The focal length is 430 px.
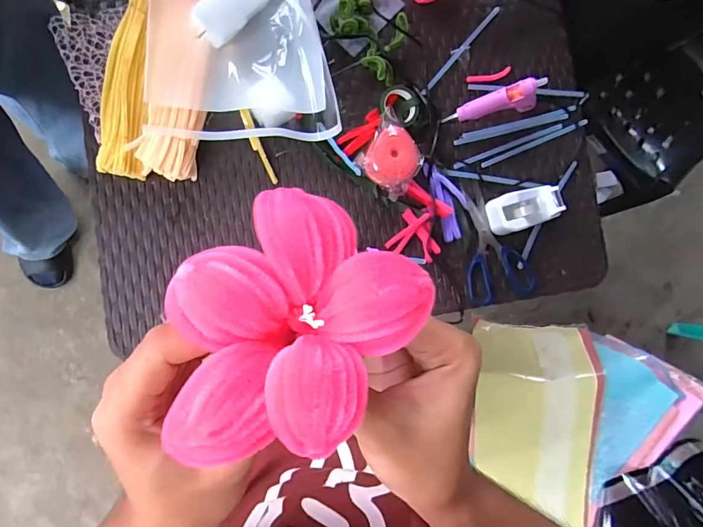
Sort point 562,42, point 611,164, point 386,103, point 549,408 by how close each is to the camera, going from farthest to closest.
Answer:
1. point 611,164
2. point 549,408
3. point 562,42
4. point 386,103

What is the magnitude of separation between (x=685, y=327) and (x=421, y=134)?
1.456 metres

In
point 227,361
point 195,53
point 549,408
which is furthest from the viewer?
point 549,408

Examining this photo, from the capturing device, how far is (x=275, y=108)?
559 mm

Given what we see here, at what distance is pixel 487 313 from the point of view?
1.535 m

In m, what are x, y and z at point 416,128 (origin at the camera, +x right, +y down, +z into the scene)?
(0.091, -0.196, 0.626)

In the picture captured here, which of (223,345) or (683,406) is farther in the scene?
(683,406)

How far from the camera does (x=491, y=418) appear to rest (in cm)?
105.3

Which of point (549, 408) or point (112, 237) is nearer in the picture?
point (112, 237)

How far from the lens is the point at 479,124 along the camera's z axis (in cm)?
66.3

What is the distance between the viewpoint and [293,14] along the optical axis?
539 millimetres

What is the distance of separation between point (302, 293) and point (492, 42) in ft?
2.164

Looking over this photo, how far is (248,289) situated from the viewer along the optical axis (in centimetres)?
16.3

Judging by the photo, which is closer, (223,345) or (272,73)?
(223,345)

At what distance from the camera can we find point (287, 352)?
0.542 feet

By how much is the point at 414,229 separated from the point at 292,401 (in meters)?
0.485

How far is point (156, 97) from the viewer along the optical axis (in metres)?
0.513

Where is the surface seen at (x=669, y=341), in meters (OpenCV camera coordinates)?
(1.113, 0.271, 1.647)

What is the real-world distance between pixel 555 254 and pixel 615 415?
1.898 ft

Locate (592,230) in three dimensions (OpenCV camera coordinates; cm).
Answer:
(36.9, -5.3, 70.4)

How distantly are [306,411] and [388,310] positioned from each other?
0.049m

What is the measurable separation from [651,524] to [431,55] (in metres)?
1.018

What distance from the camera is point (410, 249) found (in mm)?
632
